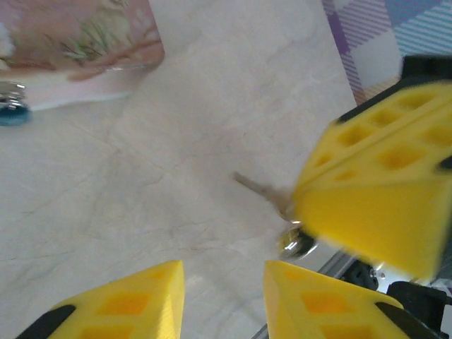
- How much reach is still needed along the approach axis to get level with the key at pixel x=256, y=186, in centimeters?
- about 27.2cm
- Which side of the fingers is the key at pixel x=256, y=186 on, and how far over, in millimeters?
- right: 48mm
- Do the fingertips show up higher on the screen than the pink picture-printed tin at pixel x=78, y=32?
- no
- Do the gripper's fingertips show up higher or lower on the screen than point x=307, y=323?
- higher
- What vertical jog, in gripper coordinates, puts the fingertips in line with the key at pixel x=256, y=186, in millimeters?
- down: 119mm
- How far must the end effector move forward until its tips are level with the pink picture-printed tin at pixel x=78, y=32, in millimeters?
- about 161mm
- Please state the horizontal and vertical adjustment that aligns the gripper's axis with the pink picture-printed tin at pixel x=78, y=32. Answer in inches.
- left: 4.2in / up: 3.0in
